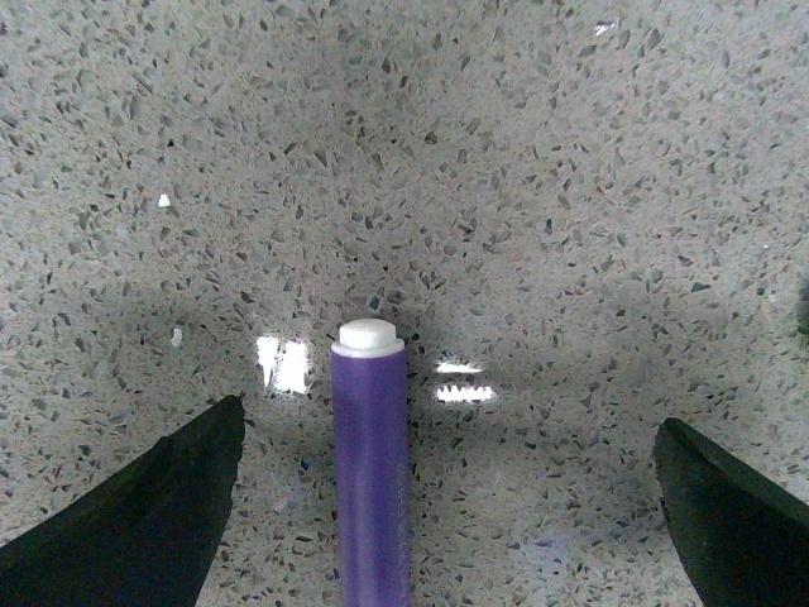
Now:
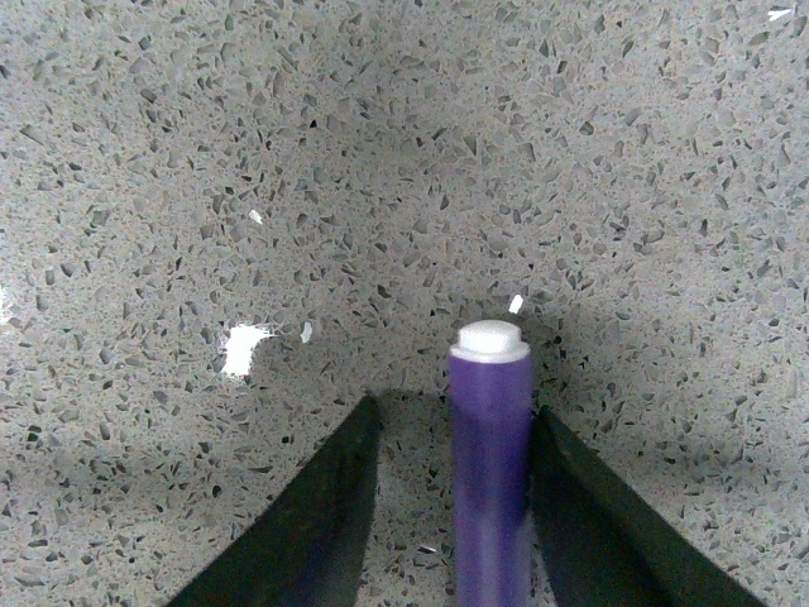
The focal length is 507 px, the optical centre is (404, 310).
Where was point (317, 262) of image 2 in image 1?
[182, 272]
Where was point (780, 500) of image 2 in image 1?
[637, 477]
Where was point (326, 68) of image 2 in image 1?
[180, 91]
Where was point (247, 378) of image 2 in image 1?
[122, 383]
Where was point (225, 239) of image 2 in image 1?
[93, 254]
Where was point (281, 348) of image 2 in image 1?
[152, 353]
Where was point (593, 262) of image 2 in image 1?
[445, 262]
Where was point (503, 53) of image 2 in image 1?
[347, 71]
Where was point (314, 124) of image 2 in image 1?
[171, 143]
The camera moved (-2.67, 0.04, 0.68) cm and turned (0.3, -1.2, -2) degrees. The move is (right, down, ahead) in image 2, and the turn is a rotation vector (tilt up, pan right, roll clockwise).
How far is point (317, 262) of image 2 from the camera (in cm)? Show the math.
Same point in image 1: (182, 272)
Lens distortion: small
With the camera's turn undone = (182, 272) rotated by (-0.3, 1.2, 2) degrees = (196, 268)
Shift in x = 196 − 317 = -121 px
Pixels from centre = 196 − 404 = -208 px
Depth = (focal length × move right − pixels from centre × move ahead) / shift = (507 × (-2.67) − (-208) × 0.68) / (-121) = (-1353.69 − (-141.44)) / (-121) = -1212.25 / (-121) = 10.0 cm
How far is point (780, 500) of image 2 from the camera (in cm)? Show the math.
Same point in image 1: (637, 477)
Lens distortion: small
With the camera's turn undone = (637, 477) rotated by (-0.3, 1.2, 2) degrees = (644, 490)
Shift in x = 644 − 780 = -136 px
Pixels from centre = 644 − 404 = 240 px
Depth = (focal length × move right − pixels from centre × move ahead) / shift = (507 × (-2.67) − 240 × 0.68) / (-136) = (-1353.69 − 163.2) / (-136) = -1516.89 / (-136) = 11.2 cm
